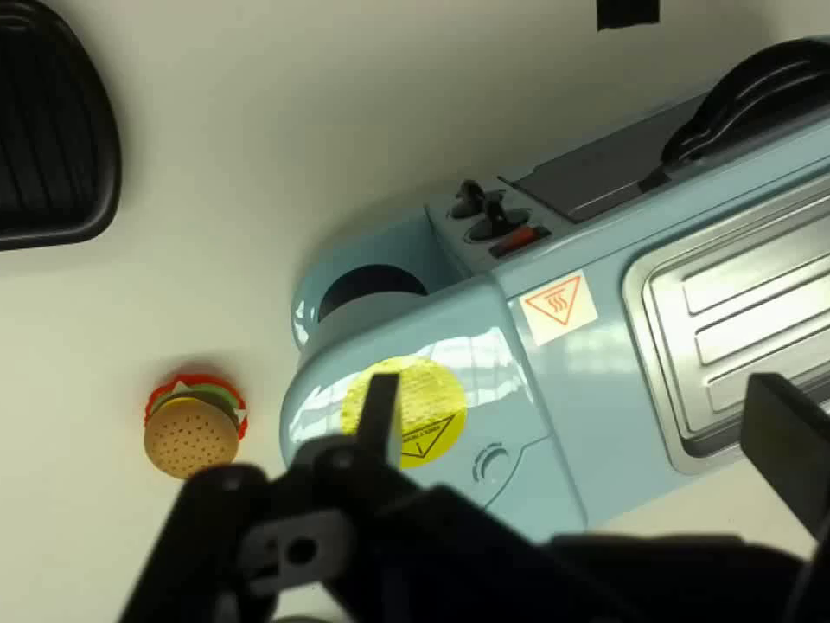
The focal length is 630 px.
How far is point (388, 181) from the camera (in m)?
0.483
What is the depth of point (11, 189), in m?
0.420
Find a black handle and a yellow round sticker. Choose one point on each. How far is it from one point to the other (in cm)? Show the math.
Black handle: pixel (781, 86), depth ≈ 32.0 cm
Yellow round sticker: pixel (434, 407), depth ≈ 32.4 cm
Gap in the image plane ≈ 23.9 cm
Depth gap = 32.4 - 32.0 = 0.4 cm
Distance = √(gap in the image plane² + depth gap²) = √(23.9² + 0.4²) = 23.9 cm
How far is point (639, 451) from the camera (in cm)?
36.3
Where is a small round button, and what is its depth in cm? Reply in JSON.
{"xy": [498, 467], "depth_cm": 34.4}
